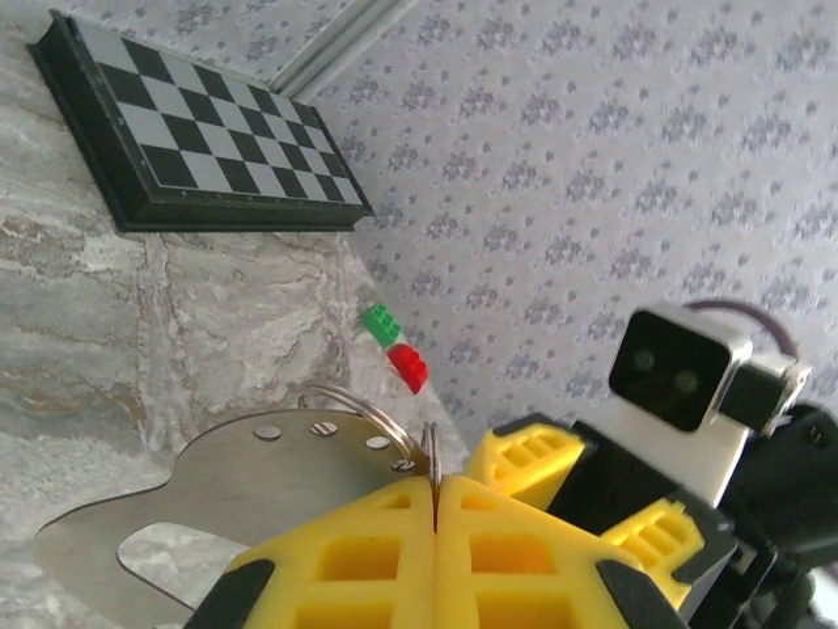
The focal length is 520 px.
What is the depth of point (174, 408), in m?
0.373
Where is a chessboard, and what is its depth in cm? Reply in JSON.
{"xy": [190, 147], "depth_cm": 46.0}
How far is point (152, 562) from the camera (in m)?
0.312
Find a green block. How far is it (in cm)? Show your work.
Pixel: (380, 321)
Endpoints: (369, 309), (394, 339)
Size in pixels = sqrt((394 - 369)^2 + (339 - 309)^2) = 39 px
True size ≈ 4.9 cm
Distance = focal length * true size / size in pixels = 520 * 4.9 / 39 = 65.3 cm
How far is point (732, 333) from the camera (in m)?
0.196
